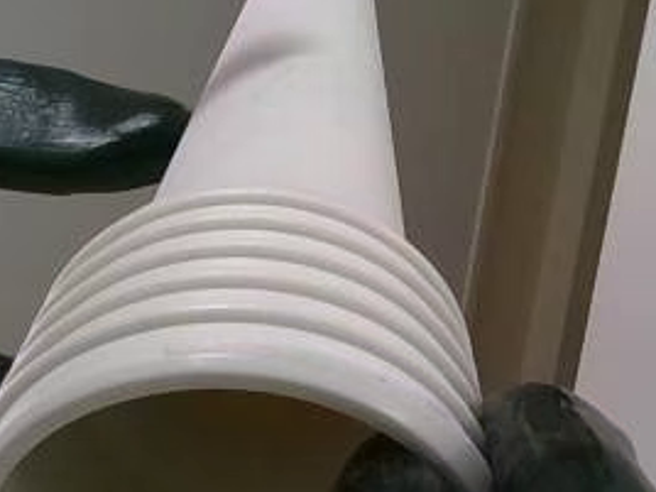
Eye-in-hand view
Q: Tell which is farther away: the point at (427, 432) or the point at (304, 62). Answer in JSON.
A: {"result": "point at (304, 62)"}
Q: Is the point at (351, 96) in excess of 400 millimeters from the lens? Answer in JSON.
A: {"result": false}
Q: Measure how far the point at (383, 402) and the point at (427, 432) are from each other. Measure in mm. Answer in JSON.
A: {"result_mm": 5}
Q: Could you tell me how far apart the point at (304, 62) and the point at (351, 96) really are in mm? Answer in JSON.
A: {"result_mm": 13}
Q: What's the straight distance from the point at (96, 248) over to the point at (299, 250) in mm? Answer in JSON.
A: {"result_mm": 22}
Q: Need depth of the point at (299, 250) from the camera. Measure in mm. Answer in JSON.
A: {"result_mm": 90}
